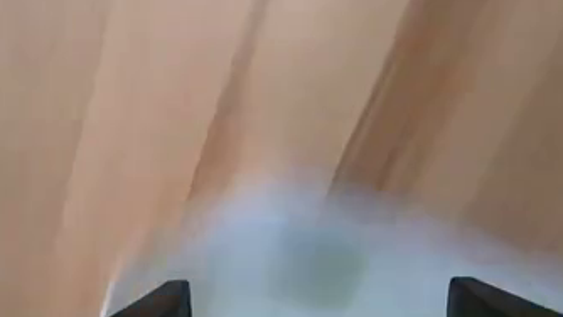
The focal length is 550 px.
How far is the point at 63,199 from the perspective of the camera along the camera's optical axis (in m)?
0.22

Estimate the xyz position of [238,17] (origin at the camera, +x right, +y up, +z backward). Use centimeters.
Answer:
(-1.5, 4.7, -18.8)

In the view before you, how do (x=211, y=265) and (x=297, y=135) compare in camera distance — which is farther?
(x=211, y=265)

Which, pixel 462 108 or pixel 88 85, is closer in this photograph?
pixel 462 108

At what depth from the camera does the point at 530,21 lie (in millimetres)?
173

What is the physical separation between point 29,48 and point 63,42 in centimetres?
1.5

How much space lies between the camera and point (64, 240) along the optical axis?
22.8 cm

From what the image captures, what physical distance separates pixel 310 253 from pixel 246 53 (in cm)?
7.8

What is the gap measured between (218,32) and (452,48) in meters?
0.08

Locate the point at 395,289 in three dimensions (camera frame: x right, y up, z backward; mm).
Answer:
(43, -50, -206)

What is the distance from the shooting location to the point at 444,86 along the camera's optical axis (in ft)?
0.60

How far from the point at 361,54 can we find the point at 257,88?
3.7 centimetres

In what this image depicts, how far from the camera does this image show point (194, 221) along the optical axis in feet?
0.70

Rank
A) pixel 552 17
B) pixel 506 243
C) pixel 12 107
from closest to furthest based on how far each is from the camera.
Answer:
pixel 552 17 → pixel 506 243 → pixel 12 107

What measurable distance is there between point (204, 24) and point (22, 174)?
101 millimetres

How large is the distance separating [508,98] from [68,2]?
0.15 meters

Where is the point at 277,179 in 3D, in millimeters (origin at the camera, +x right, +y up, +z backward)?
(-2, -8, -202)

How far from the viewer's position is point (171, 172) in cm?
21.0

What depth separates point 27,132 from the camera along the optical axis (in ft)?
0.71

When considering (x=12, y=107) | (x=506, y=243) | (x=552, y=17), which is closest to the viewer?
(x=552, y=17)

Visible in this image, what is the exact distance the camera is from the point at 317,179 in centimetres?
19.9

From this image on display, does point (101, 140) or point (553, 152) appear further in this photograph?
point (101, 140)

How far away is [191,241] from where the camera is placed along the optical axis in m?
0.22
